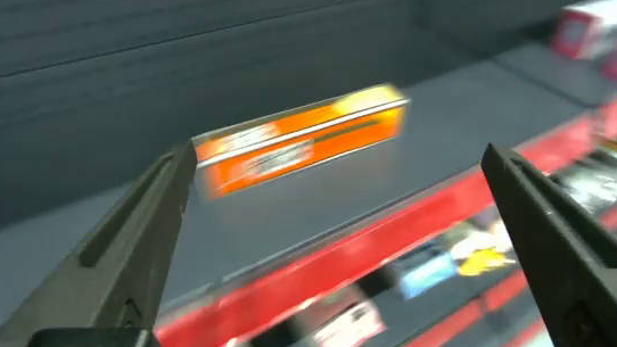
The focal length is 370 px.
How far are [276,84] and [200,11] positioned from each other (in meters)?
0.13

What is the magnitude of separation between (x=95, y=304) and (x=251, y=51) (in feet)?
1.62

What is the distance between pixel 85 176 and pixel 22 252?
93 millimetres

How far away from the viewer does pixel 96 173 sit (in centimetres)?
38.9

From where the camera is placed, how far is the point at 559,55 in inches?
20.42

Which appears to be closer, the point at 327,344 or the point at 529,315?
the point at 327,344

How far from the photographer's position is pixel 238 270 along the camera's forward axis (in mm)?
287

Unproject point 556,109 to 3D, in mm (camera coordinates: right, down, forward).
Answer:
(282, -73, 423)

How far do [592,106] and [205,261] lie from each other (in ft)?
1.48

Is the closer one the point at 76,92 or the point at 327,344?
the point at 76,92

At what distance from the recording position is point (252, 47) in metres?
0.52

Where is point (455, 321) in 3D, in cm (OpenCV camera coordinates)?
(27.6, 27.9, 70.0)

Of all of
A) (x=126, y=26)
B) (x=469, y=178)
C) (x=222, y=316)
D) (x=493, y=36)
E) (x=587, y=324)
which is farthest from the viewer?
(x=493, y=36)

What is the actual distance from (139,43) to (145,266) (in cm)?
44.4

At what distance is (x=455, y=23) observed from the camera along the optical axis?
625mm

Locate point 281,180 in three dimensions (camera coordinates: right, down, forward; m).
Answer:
(-0.026, 0.007, 0.359)

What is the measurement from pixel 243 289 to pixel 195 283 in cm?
3.6

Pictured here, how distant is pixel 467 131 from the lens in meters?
0.40

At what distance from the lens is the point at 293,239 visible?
1.003 feet

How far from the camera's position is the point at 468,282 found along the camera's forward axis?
0.73 m

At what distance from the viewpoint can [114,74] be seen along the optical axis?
46.5 centimetres

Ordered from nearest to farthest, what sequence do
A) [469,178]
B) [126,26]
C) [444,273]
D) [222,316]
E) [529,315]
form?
1. [222,316]
2. [469,178]
3. [126,26]
4. [444,273]
5. [529,315]
